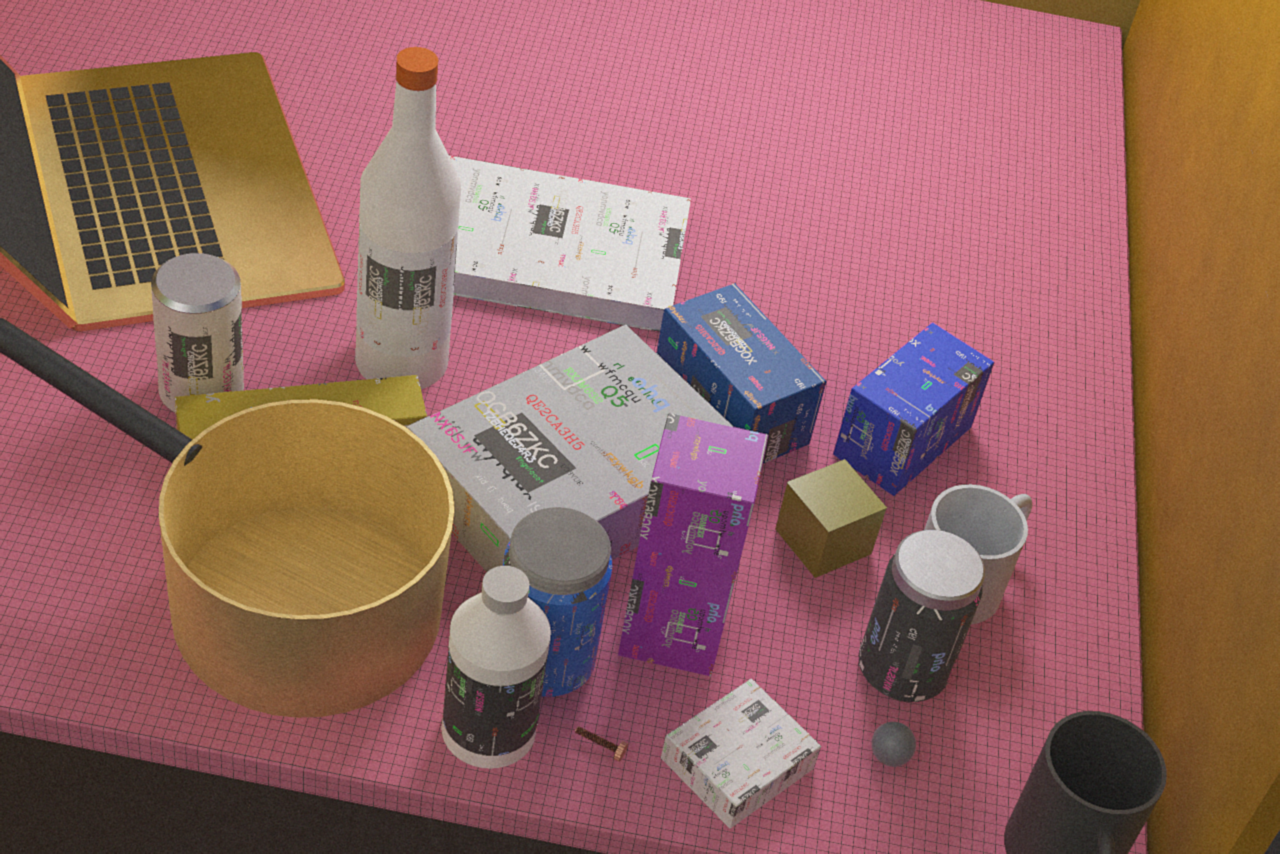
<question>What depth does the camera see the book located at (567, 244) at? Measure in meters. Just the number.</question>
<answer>1.72</answer>
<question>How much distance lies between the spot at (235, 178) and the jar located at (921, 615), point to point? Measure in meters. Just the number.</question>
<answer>0.75</answer>
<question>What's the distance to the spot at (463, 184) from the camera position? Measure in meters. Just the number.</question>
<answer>1.76</answer>
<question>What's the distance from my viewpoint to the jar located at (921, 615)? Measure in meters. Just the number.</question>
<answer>1.38</answer>
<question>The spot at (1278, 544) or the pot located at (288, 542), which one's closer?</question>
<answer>spot at (1278, 544)</answer>
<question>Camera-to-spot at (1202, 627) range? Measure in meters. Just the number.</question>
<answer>1.40</answer>
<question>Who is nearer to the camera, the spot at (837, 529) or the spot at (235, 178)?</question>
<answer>spot at (837, 529)</answer>
